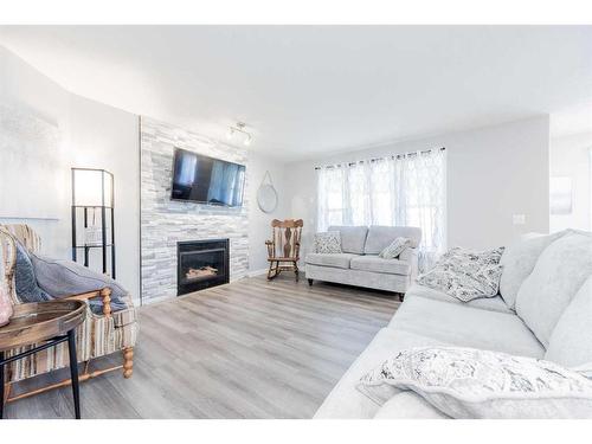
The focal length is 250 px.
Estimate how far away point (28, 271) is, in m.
1.433
